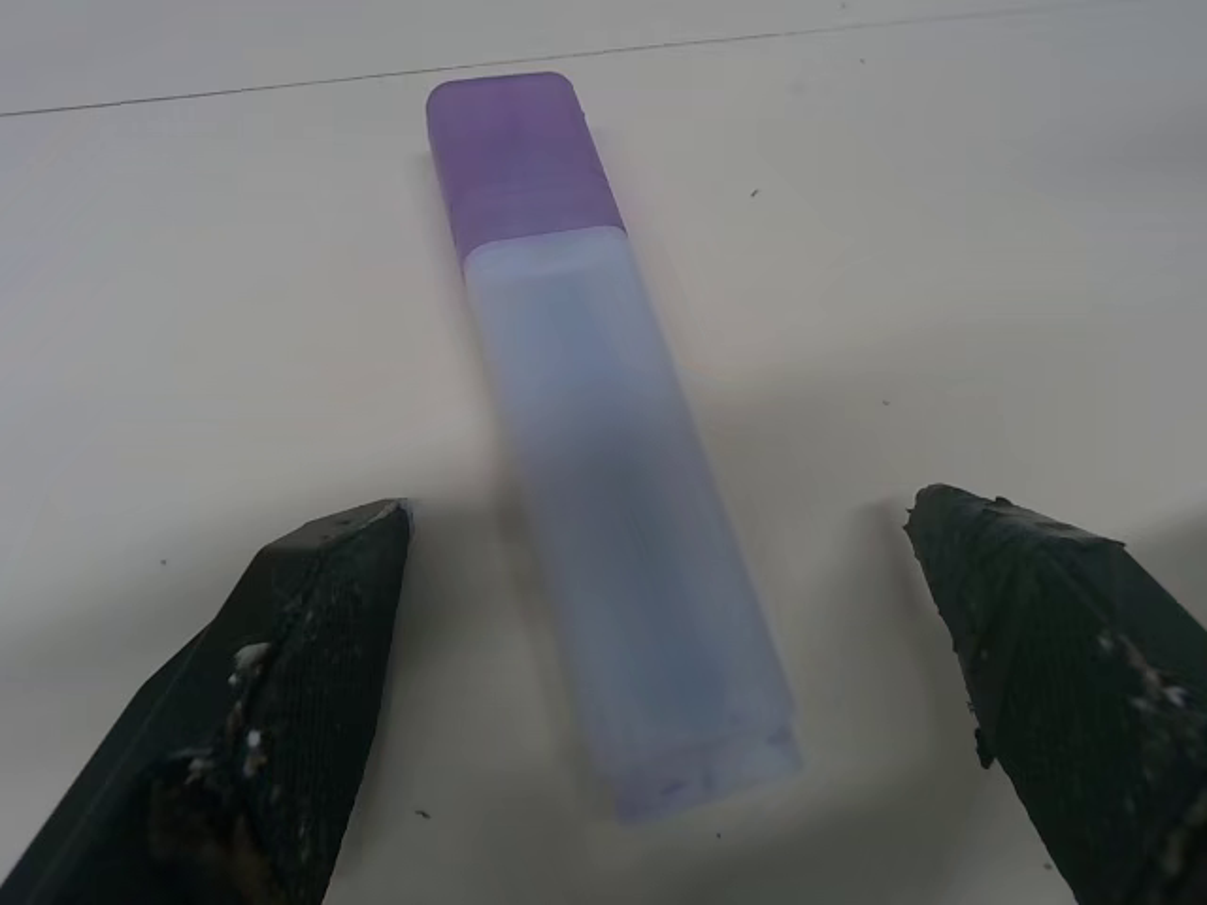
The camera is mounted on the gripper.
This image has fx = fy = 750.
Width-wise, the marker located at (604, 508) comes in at 2.7 cm.
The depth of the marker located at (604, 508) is 9.7 cm.
